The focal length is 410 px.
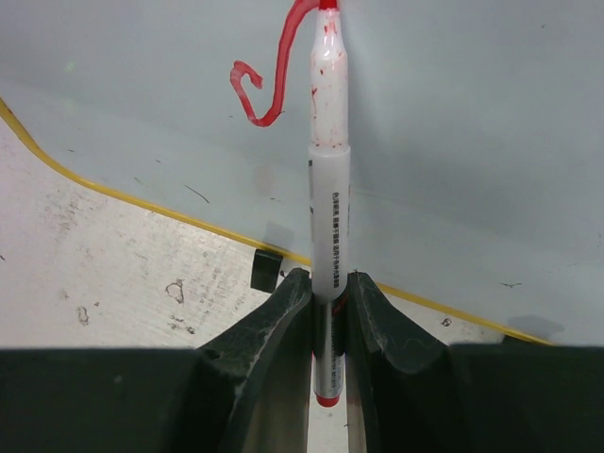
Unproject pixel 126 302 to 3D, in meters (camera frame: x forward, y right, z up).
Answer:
(0.245, -0.100, -0.044)

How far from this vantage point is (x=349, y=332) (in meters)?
0.112

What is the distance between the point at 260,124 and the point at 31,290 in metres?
0.206

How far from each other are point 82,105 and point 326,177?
119 millimetres

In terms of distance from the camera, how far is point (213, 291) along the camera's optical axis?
0.237 metres

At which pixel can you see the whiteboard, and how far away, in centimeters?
[525, 123], 8.7 centimeters

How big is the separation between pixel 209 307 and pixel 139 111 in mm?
127

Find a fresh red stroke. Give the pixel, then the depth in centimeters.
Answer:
[279,79], 10.4 centimeters

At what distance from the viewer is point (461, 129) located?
95 mm

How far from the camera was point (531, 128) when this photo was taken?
87 mm

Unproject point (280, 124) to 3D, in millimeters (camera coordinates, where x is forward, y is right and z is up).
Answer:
(118, -6, 29)

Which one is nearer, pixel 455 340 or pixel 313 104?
pixel 313 104

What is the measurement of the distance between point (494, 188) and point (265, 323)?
70 millimetres

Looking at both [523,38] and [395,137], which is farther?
[395,137]

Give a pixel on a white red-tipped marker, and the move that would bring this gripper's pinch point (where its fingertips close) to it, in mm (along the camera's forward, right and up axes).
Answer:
(329, 159), offset (-56, -3, 33)

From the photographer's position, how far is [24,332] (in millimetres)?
257

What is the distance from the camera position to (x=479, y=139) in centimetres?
9.5

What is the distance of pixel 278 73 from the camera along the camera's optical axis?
0.334ft

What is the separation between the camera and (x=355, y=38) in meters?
0.085
